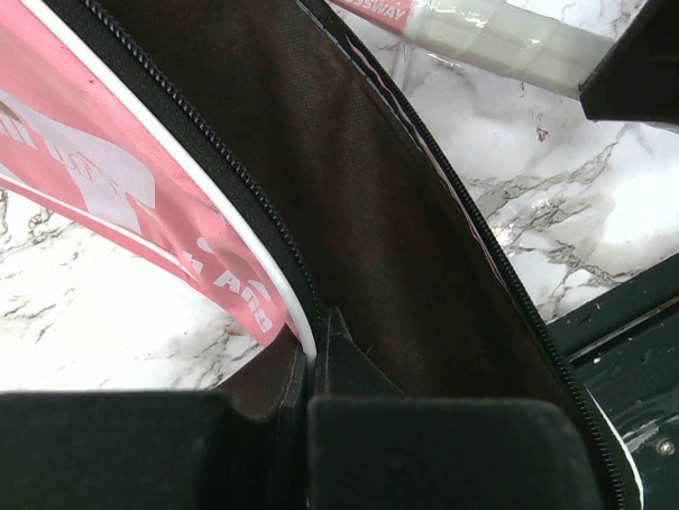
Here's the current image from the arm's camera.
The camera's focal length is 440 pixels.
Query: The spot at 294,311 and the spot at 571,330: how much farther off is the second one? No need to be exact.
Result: Estimated 17 centimeters.
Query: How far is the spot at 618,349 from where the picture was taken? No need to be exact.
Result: I'd say 28 centimeters.
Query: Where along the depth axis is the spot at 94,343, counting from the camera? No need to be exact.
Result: It's about 26 centimeters away.
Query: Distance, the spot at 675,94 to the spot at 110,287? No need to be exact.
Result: About 28 centimeters.
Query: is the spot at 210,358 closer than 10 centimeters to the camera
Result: Nope
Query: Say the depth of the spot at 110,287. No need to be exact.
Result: It's roughly 26 centimeters from the lens.
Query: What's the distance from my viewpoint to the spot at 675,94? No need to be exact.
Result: The camera is 14 centimeters from the spot at 675,94.
